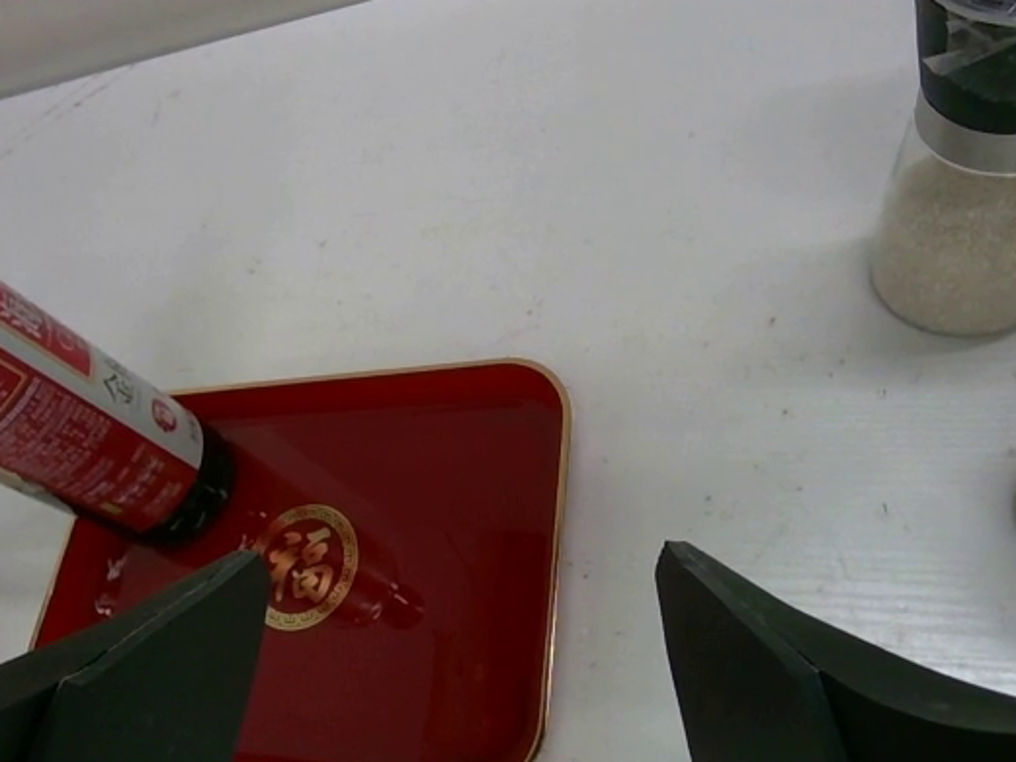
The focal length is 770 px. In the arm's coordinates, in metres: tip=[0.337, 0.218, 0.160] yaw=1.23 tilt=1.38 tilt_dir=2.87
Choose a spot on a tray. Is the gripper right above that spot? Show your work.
Tray: at (401, 682)
Going straight down, the gripper lands at: (615, 700)
Offset right in the image ~ -0.080 m
Offset up in the image ~ 0.012 m
Image right, in the arm's axes = (cos(yaw), sin(yaw)) = (cos(1.23), sin(1.23)) = (0.334, 0.942)
Image up, in the arm's axes = (-sin(yaw), cos(yaw)) = (-0.942, 0.334)
Move = offset right * image right + offset up * image up = -0.080 * (0.334, 0.942) + 0.012 * (-0.942, 0.334) = (-0.038, -0.071) m
New position = tip + move = (0.337, 0.218) + (-0.038, -0.071) = (0.299, 0.147) m
Length of the move = sqrt((-0.038)**2 + (-0.071)**2) = 0.081 m
Lined up (within 0.02 m)? 0.081 >= 0.02, so no
